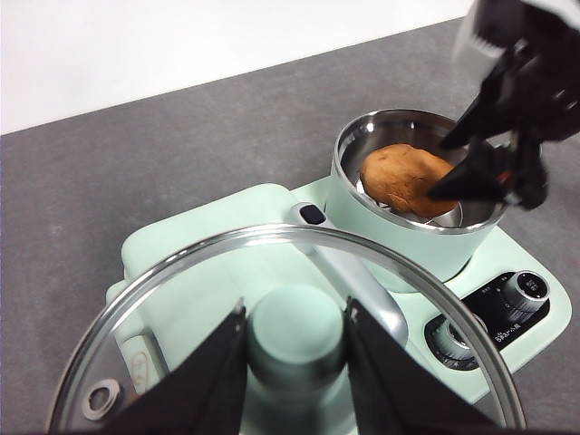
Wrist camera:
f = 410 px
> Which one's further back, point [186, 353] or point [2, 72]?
Point [2, 72]
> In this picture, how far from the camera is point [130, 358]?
0.305 m
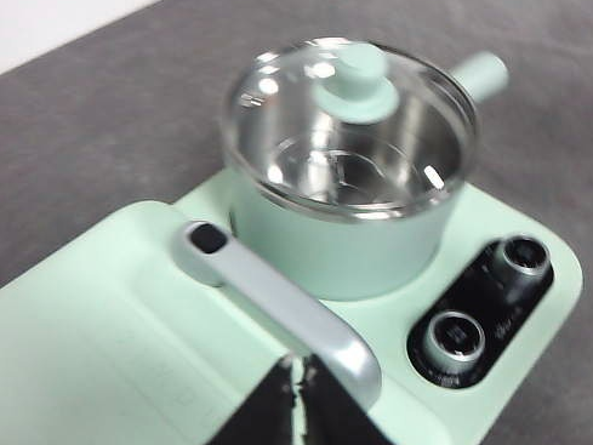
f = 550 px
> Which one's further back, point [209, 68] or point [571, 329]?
Point [209, 68]
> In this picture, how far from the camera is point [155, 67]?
0.608 m
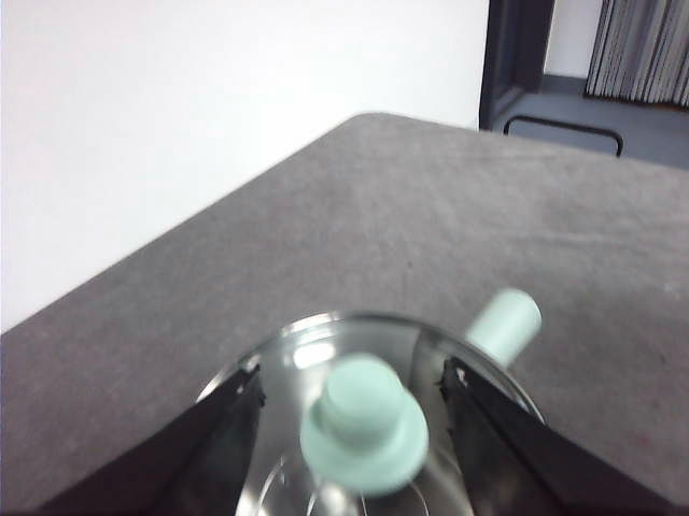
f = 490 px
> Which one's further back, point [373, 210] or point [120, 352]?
Point [373, 210]
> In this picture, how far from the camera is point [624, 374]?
0.408 m
